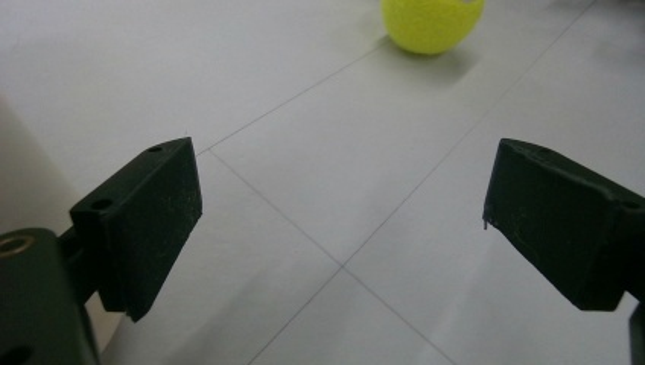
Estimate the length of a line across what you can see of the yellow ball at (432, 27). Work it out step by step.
True span ≈ 5.5 cm
Edge pixels: (385, 27), (472, 27)
Span in pixels = 472 - 385 = 87 px
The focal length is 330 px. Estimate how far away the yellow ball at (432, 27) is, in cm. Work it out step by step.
Distance from the camera = focal length * true span / span in pixels = 330 * 5.5 / 87 = 20.9 cm
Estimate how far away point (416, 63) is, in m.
0.237
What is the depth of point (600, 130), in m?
0.205
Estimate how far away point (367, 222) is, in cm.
14.9
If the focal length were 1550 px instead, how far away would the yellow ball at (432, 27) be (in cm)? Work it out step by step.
Distance from the camera = focal length * true span / span in pixels = 1550 * 5.5 / 87 = 98.0 cm
